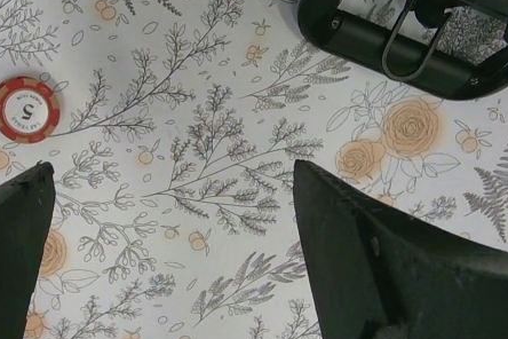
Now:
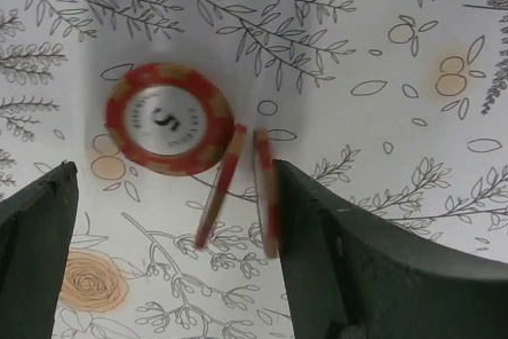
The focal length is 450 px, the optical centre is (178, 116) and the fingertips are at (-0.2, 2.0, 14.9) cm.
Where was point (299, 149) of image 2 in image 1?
[74, 87]
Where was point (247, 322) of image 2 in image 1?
[143, 214]
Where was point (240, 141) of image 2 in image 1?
[55, 99]
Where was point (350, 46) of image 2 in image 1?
[54, 26]
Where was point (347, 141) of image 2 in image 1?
[91, 67]
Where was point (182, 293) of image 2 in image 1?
[92, 218]
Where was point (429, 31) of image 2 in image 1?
out of view
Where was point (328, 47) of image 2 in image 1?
[46, 33]
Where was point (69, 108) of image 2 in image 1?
out of view
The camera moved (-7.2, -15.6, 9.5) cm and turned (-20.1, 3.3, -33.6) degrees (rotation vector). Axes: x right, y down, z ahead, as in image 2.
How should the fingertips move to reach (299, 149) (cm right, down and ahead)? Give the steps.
Match in image 1: (74, 87)
Lens distortion: small
With the camera's turn undone = (74, 87) rotated by (20.1, -3.3, 33.6) degrees = (121, -145)
Parallax in y = -145 - 149 = -294 px
Pixels from centre = -145 - 116 = -261 px
Depth = (focal length * move down - pixels from centre * move ahead) / parallax = (450 * (-15.6) - (-261) * 9.5) / (-294) = (-7020 - (-2479.5)) / (-294) = -4540.5 / (-294) = 15.4 cm
Right of the camera = (x - centre x) * depth / focal length = (299 - 178) * 15.4 / 450 = 4.1 cm
Down from the camera = (y - centre y) * depth / focal length = (149 - 116) * 15.4 / 450 = 1.1 cm
From the fingertips = (right, down, depth) - fingertips = (4.1, 1.1, 15.4) - (-0.2, 2.0, 14.9) = (4.3, -0.9, 0.5) cm
Is that point where the fingertips would close? maybe
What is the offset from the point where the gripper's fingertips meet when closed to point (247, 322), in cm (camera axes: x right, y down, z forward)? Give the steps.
Match in image 1: (143, 214)
Lens distortion: small
With the camera's turn undone = (143, 214) rotated by (20.1, -3.3, 33.6) degrees = (115, 20)
Parallax in y = 20 - 322 = -302 px
Pixels from centre = 20 - 116 = -96 px
Depth = (focal length * move down - pixels from centre * move ahead) / parallax = (450 * (-15.6) - (-96) * 9.5) / (-302) = (-7020 - (-912)) / (-302) = -6108 / (-302) = 20.2 cm
Right of the camera = (x - centre x) * depth / focal length = (247 - 178) * 20.2 / 450 = 3.1 cm
Down from the camera = (y - centre y) * depth / focal length = (322 - 116) * 20.2 / 450 = 9.2 cm
From the fingertips = (right, down, depth) - fingertips = (3.1, 9.2, 20.2) - (-0.2, 2.0, 14.9) = (3.3, 7.2, 5.3) cm
Is that point where the fingertips would close? no
